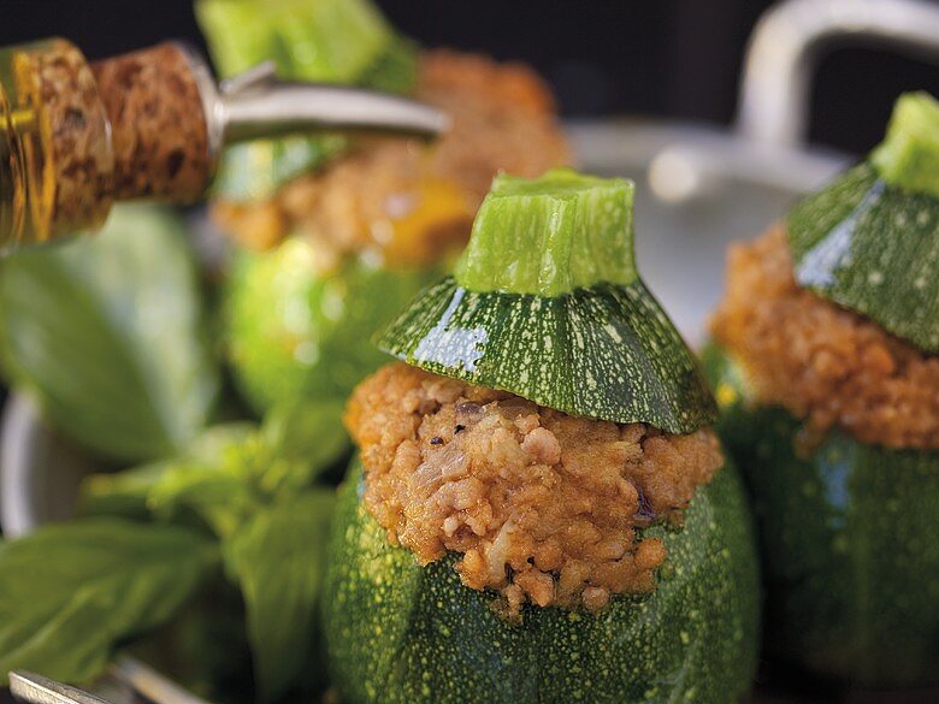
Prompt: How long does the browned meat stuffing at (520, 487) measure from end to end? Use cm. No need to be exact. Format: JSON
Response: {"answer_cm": 6}

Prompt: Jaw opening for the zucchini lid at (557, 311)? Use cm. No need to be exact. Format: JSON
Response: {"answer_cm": 5}

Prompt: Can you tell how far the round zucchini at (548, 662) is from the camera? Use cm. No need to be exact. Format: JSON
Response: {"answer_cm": 38}

